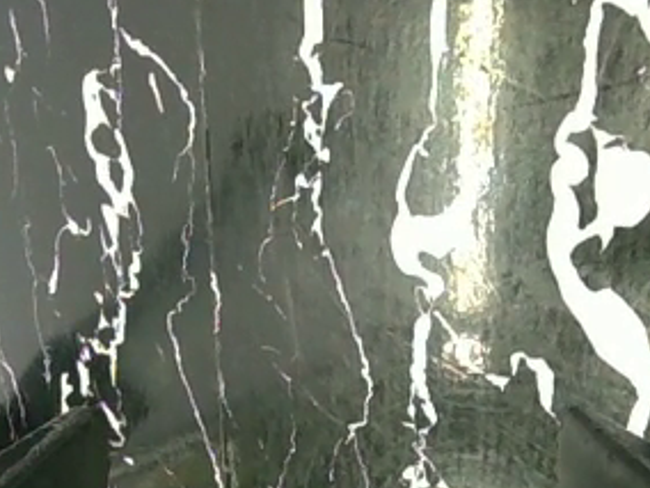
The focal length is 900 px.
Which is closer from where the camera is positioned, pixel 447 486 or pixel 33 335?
pixel 447 486

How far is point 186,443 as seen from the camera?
0.286 metres

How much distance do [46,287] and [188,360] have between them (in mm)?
91

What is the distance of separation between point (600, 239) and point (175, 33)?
131 millimetres

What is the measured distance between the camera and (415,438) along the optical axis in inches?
8.12

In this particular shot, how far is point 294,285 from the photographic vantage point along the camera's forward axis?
226 millimetres

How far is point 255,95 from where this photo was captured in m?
0.220

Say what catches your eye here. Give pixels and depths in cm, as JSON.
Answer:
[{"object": "table", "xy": [284, 28], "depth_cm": 20.6}]

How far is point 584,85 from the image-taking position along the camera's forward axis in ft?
0.507

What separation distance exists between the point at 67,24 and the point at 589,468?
0.699 ft

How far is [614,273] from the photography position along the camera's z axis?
6.21 inches

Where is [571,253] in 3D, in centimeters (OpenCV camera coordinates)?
(4.5, 0.2, 16.4)

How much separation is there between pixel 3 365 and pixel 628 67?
1.044 feet

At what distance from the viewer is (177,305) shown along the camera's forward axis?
0.271m

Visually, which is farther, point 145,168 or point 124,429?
point 124,429

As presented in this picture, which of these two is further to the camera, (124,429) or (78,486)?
(124,429)

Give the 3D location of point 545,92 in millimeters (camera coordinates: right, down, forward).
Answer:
(39, -26, 160)

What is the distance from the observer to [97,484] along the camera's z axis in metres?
0.139
